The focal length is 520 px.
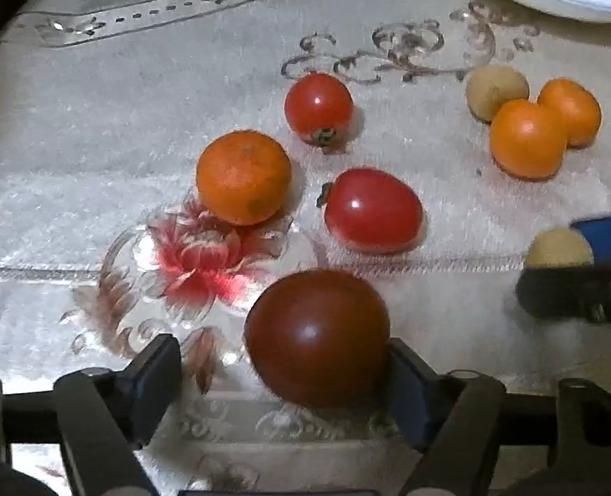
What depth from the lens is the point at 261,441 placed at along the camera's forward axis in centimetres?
15.0

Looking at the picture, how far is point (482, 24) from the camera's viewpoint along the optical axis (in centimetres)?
25.6

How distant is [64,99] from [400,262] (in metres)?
0.175

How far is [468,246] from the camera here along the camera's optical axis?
0.186 meters

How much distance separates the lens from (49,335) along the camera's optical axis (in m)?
0.165

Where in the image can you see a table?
(10, 134)

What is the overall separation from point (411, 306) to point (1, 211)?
0.168 meters

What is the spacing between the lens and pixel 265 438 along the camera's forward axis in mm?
151

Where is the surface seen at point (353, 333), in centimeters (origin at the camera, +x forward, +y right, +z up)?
(13.3, 1.2, -2.2)

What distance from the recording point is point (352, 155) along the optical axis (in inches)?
8.21

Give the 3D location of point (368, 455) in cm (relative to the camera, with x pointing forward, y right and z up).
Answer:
(14.8, 2.0, -6.3)

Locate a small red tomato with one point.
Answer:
(319,108)

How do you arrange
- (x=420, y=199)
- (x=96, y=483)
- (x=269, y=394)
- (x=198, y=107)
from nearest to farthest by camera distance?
(x=96, y=483) < (x=269, y=394) < (x=420, y=199) < (x=198, y=107)

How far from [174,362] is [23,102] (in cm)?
17.2

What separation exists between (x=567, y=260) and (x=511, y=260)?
0.029 metres

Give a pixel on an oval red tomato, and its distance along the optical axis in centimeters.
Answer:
(375, 210), 17.0 centimeters

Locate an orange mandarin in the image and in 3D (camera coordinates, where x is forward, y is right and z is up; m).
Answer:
(244, 177), at (0.173, -0.021, 0.024)

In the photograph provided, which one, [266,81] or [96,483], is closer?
[96,483]

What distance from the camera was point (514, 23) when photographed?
0.257 meters

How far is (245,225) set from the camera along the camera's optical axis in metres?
0.190

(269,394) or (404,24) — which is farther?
(404,24)
